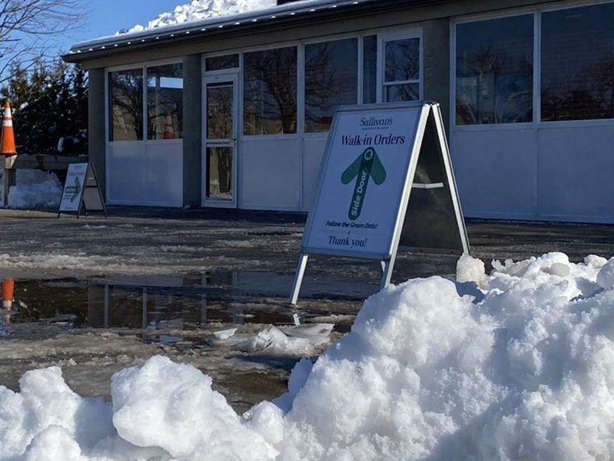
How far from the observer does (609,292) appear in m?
2.82

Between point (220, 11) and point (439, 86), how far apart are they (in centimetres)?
619

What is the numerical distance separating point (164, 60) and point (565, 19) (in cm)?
835

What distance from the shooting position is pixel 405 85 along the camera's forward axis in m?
16.8

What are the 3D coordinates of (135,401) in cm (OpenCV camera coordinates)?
(-36, 36, 253)

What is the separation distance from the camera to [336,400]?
8.85 feet

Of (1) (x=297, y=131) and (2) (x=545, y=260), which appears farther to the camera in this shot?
(1) (x=297, y=131)

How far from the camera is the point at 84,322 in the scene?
649cm

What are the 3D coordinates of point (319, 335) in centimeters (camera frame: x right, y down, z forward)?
(6, 50, 580)

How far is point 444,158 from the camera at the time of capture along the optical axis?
23.2 ft

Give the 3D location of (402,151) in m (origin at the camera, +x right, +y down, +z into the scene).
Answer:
(0.55, -0.45, 7.01)

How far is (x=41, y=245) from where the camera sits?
12.1 m

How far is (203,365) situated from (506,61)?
437 inches

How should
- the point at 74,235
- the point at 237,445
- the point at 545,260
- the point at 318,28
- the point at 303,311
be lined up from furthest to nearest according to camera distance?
1. the point at 318,28
2. the point at 74,235
3. the point at 303,311
4. the point at 545,260
5. the point at 237,445

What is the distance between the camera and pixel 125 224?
622 inches

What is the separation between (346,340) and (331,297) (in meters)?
4.69

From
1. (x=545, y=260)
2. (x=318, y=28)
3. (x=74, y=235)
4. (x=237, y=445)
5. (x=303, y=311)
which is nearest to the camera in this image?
(x=237, y=445)

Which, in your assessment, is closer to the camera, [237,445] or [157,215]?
[237,445]

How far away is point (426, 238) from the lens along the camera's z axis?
718cm

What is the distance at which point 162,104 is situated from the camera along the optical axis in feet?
70.0

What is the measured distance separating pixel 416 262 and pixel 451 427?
287 inches

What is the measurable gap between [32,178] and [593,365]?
23.1 m
